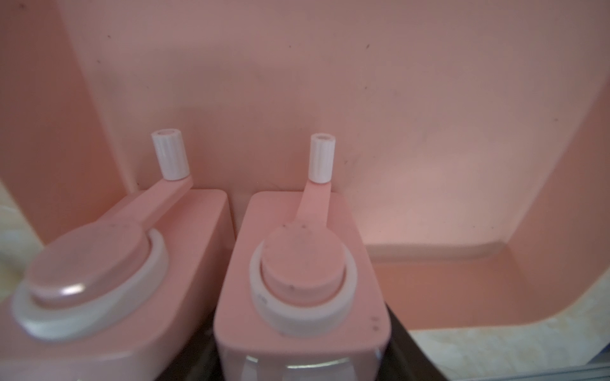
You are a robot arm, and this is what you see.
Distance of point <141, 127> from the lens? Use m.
Approximately 0.103 metres.
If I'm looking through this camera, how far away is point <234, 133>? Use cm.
Looks like 10.6 centimetres.
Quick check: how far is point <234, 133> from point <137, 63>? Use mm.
Straight line: 47 millimetres.
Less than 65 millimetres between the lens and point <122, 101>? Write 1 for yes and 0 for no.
0
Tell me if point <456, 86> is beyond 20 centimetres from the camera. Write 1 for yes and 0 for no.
0
